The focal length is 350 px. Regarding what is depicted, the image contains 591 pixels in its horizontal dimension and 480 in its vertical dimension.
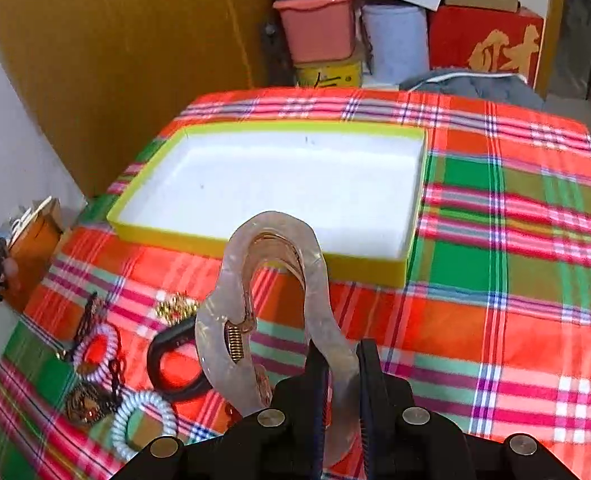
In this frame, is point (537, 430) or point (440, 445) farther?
point (537, 430)

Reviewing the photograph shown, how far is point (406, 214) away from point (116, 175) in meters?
1.106

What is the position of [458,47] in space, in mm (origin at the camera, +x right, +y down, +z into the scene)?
(493, -629, 894)

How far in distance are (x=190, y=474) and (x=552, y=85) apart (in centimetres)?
189.7

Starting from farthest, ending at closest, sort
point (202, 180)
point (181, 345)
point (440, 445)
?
point (202, 180), point (181, 345), point (440, 445)

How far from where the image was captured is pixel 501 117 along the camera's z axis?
336 mm

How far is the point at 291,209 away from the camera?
0.299m

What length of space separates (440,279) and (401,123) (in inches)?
8.05

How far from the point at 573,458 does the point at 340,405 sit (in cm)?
16.7

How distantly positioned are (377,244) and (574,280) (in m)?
0.158

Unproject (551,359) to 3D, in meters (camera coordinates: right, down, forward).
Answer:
(0.162, 0.075, 0.167)

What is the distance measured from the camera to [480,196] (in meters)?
0.267

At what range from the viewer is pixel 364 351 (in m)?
0.104

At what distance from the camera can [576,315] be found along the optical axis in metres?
0.178

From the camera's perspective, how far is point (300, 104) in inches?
16.65

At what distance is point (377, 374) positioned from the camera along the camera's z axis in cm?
9.2

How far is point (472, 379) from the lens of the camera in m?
0.177

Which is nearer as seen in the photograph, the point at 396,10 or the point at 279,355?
the point at 279,355

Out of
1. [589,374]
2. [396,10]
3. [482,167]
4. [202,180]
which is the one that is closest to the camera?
[589,374]

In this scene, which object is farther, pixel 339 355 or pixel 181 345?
pixel 181 345

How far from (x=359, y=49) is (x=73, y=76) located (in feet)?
2.811

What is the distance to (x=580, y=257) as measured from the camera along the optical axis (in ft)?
0.672

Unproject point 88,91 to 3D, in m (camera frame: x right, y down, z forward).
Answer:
(-0.611, -0.433, 0.811)
